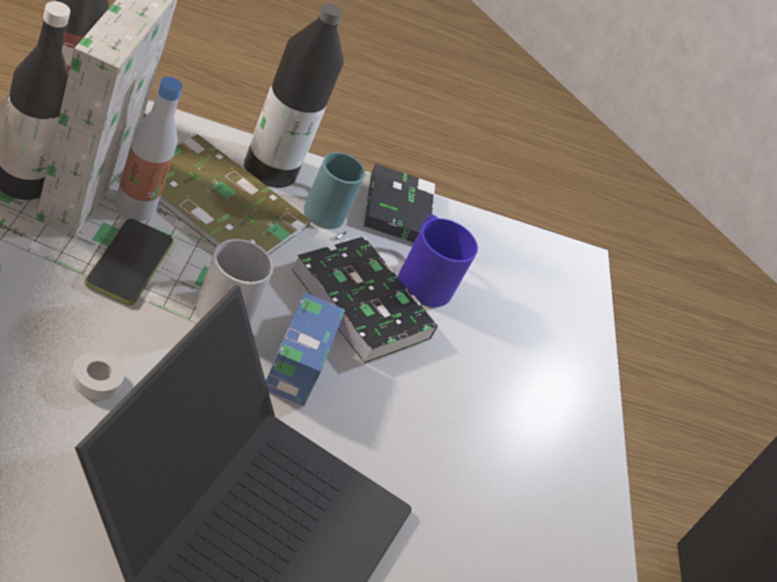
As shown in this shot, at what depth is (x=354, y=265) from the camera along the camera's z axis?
1890 millimetres

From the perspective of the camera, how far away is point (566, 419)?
6.135 feet

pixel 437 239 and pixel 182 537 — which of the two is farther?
pixel 437 239

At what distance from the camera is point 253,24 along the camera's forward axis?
3876 mm

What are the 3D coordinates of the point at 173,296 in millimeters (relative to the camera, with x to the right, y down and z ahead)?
(-297, 7, 1761)

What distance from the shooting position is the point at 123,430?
4.549ft

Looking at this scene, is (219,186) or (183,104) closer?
(219,186)

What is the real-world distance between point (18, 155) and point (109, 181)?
0.486 ft

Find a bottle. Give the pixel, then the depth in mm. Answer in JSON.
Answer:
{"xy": [34, 110], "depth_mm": 1674}

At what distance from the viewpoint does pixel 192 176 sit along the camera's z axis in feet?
6.308

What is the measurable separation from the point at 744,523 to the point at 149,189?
5.255ft

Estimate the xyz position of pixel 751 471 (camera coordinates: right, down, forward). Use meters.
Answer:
(0.794, 0.396, 2.796)

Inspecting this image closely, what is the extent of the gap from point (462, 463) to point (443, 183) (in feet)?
6.574

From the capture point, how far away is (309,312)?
1.725 meters

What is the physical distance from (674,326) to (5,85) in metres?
1.924

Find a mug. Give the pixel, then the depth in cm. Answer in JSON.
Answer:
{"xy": [239, 267], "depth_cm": 176.8}

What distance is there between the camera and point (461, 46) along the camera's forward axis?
4.214m

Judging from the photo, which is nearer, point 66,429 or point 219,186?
point 66,429

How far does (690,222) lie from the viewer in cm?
397.8
